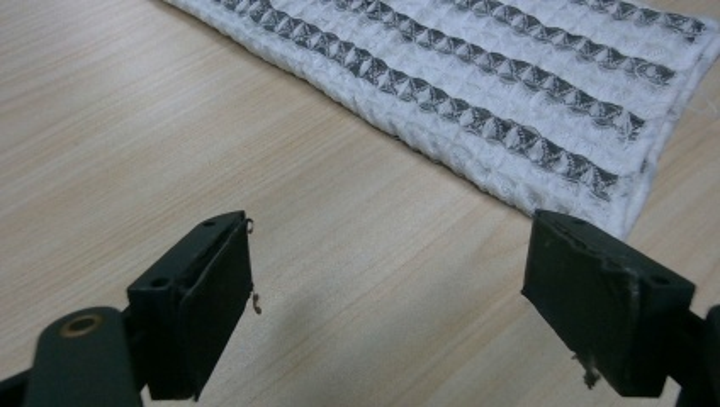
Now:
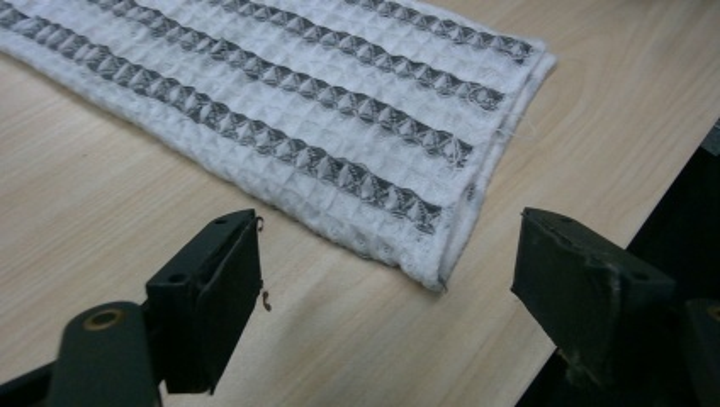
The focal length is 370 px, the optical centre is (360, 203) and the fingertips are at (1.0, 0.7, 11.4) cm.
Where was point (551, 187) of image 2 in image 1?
out of view
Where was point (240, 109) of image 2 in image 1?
[398, 67]
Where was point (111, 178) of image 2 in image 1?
[274, 122]
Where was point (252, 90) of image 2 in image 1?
[408, 50]
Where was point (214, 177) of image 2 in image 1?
[375, 129]
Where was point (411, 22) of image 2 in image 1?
out of view
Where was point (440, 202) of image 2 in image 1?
[616, 171]
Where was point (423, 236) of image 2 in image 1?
[600, 201]
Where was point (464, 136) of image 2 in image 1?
[633, 110]
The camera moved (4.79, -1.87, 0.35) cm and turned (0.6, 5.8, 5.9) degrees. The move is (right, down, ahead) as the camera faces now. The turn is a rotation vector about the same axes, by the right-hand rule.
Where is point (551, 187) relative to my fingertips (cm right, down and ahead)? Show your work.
Same point in image 1: out of view, so can't triangulate
Depth ~ 14.9 cm
Right of the camera = (x - centre x) * depth / focal length = (551 - 360) * 14.9 / 370 = 7.7 cm
Down from the camera = (y - centre y) * depth / focal length = (187 - 203) * 14.9 / 370 = -0.6 cm
Offset = (right, down, depth) - fingertips = (7.7, -0.6, 14.9) - (1.0, 0.7, 11.4) = (6.7, -1.3, 3.5) cm
Is that point where the fingertips would close? no
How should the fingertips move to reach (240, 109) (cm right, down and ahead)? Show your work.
Same point in image 1: (398, 67)
Lens distortion: small
Without the rotation = (398, 67) rotated by (-0.6, -5.8, -5.9) degrees = (347, 71)
Shift in x = 347 - 240 = 107 px
Pixels from centre = 347 - 360 = -13 px
Depth = (focal length * move right - pixels from centre * move ahead) / shift = (370 * 4.79 - (-13) * 0.35) / 107 = (1772.3 - (-4.55)) / 107 = 1776.85 / 107 = 16.6 cm
Right of the camera = (x - centre x) * depth / focal length = (240 - 360) * 16.6 / 370 = -5.4 cm
Down from the camera = (y - centre y) * depth / focal length = (109 - 203) * 16.6 / 370 = -4.2 cm
Offset = (right, down, depth) - fingertips = (-5.4, -4.2, 16.6) - (1.0, 0.7, 11.4) = (-6.4, -4.9, 5.2) cm
Is that point where the fingertips would close? no
